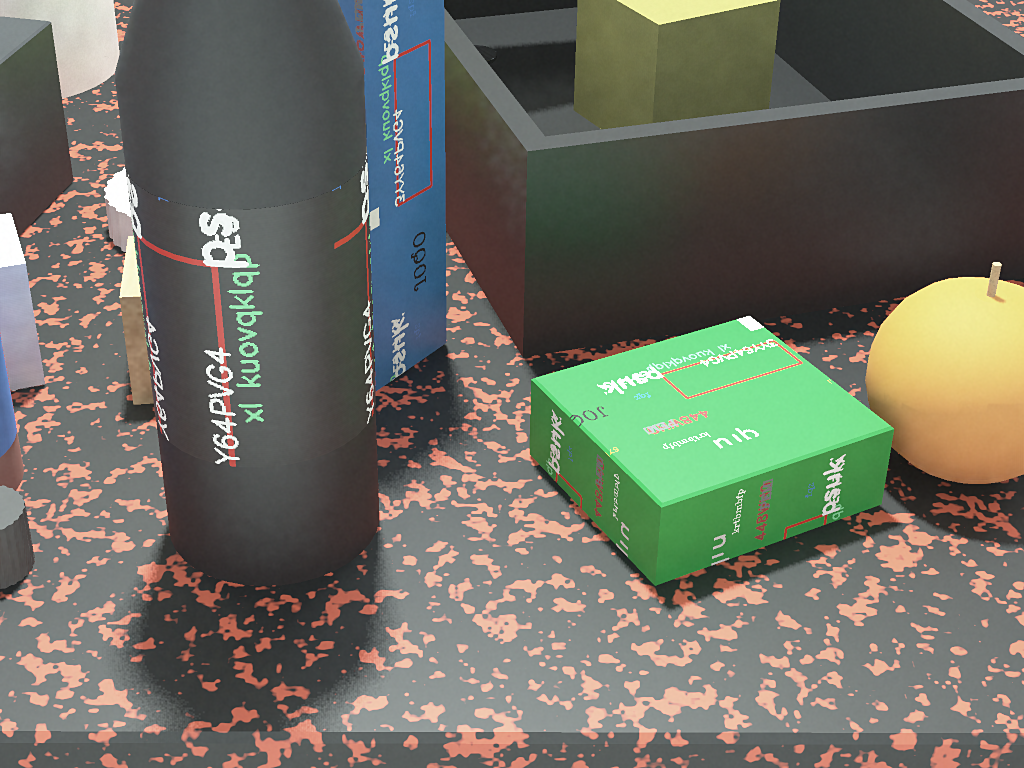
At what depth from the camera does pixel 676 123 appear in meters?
0.539

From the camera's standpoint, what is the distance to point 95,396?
53.8 centimetres

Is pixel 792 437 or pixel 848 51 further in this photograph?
pixel 848 51

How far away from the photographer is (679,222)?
21.73 inches

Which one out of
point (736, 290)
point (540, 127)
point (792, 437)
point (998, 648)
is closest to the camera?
point (998, 648)

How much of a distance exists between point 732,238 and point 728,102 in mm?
140

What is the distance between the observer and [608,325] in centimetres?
56.5

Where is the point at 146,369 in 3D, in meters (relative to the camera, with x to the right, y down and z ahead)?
(-0.114, -0.005, 0.528)

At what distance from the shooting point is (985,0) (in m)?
0.848

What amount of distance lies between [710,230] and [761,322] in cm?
4.4

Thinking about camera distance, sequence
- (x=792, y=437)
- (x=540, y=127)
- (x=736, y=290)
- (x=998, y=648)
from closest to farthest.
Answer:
(x=998, y=648) < (x=792, y=437) < (x=736, y=290) < (x=540, y=127)

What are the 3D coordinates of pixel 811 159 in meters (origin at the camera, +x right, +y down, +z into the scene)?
(0.098, -0.074, 0.555)

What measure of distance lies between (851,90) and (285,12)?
0.385 metres

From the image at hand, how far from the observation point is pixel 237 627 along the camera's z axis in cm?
44.7

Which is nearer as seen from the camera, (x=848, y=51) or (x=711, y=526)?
(x=711, y=526)

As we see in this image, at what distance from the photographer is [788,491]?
0.471 metres

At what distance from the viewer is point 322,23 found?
393 mm

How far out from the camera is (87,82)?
2.418 feet

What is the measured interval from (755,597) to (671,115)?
26.9 centimetres

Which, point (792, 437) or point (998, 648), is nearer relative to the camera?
point (998, 648)

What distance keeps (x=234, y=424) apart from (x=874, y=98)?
0.251 m

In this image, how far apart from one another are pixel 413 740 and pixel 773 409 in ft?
0.479

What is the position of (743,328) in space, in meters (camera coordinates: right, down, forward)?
(0.072, -0.017, 0.524)
